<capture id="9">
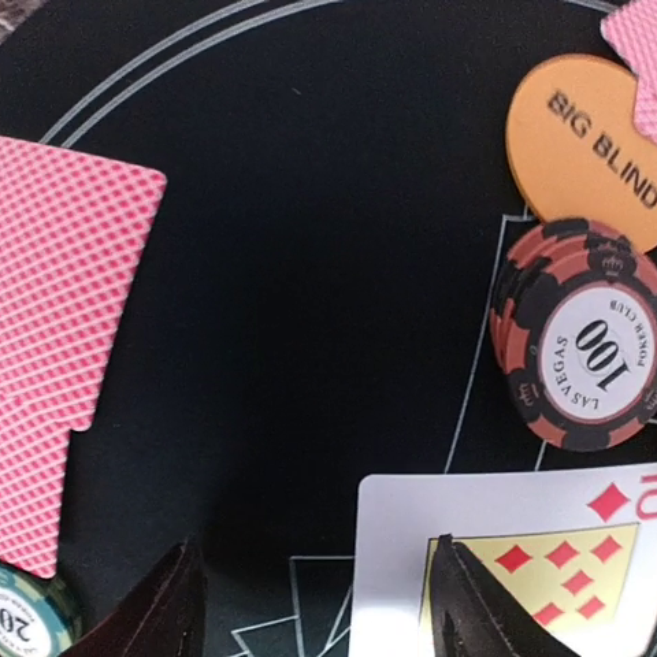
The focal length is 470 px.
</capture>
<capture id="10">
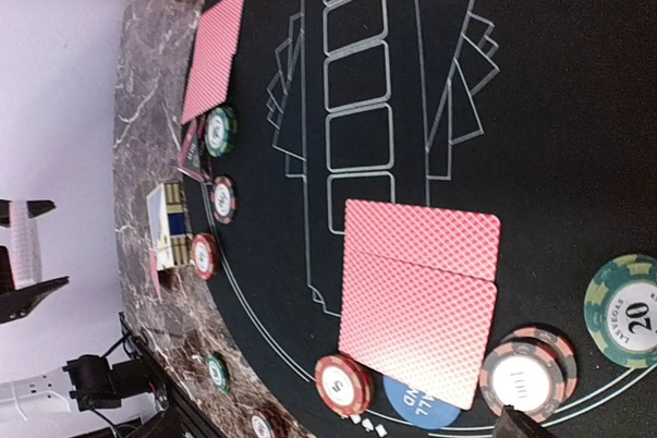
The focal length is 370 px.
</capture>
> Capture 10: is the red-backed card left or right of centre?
right
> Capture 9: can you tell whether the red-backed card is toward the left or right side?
left
